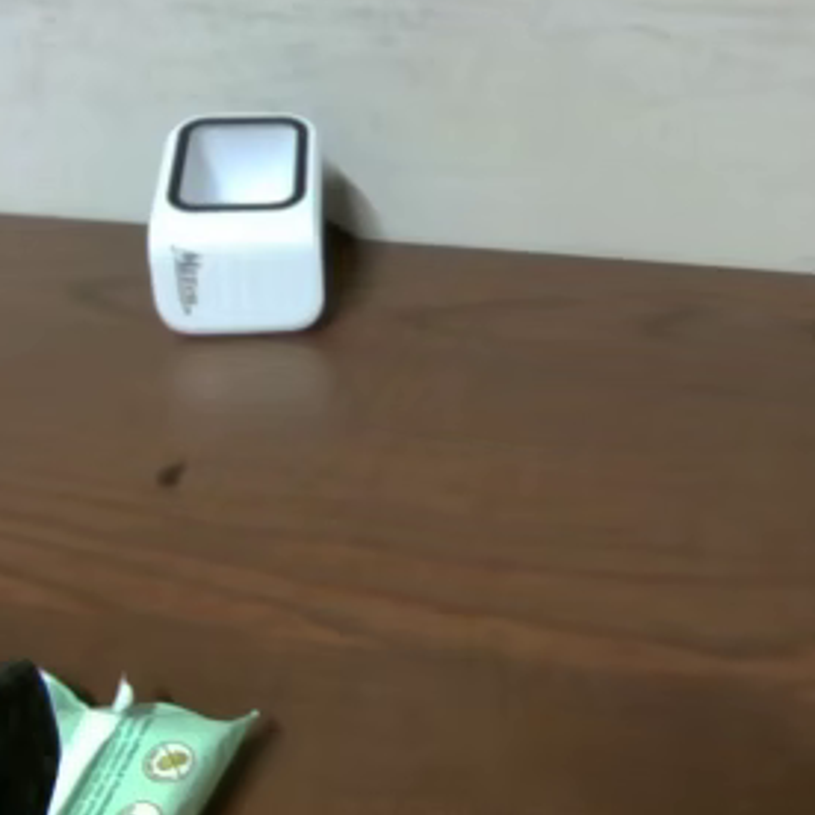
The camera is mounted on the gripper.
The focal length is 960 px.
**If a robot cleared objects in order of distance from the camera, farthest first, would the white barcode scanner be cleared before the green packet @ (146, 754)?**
yes

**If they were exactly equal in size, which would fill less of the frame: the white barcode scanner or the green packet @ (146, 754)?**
the white barcode scanner

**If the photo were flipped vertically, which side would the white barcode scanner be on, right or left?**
left

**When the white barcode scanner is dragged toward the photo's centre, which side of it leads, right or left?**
right

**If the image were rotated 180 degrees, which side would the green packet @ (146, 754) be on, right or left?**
right

